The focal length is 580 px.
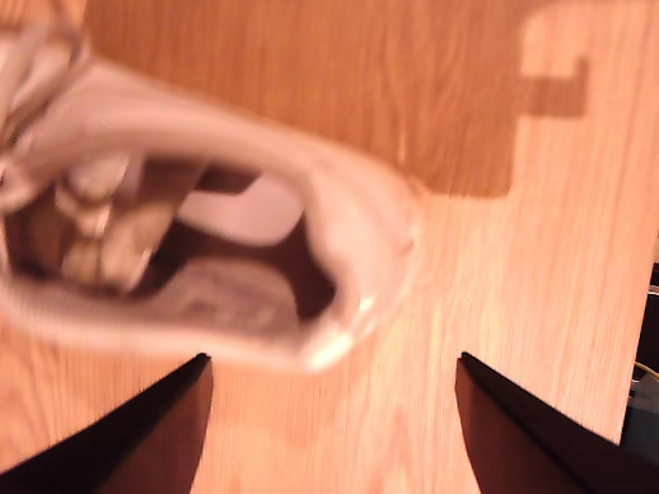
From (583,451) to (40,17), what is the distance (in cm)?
28.6

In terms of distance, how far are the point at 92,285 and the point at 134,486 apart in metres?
0.132

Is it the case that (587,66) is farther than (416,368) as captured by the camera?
No

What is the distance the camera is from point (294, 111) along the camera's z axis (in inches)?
9.85

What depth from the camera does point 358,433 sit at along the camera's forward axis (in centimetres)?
26.5

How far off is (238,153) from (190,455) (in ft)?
0.334

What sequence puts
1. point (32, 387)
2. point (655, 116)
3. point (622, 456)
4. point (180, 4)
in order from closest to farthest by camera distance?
point (622, 456)
point (655, 116)
point (180, 4)
point (32, 387)

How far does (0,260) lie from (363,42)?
15.9cm

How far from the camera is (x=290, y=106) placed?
25.0 cm

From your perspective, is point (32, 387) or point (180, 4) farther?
point (32, 387)

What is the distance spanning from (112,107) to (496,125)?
14.6 centimetres

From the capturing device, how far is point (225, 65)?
25.4 centimetres

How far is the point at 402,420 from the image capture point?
0.260 metres

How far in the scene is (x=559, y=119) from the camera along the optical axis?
23.0cm

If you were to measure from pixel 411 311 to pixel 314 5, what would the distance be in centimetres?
13.6

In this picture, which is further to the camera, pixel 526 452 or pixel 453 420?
pixel 453 420

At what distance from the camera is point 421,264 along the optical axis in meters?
0.248

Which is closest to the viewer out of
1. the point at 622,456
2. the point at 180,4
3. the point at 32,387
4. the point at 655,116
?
the point at 622,456

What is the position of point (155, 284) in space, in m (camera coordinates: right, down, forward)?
(-0.068, 0.015, 0.228)

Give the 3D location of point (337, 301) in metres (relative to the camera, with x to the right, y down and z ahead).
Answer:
(0.002, 0.016, 0.166)

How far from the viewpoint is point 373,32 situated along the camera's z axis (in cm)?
23.9

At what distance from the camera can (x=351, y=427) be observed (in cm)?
26.5

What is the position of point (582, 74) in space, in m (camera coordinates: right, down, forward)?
(0.098, -0.067, 0.226)
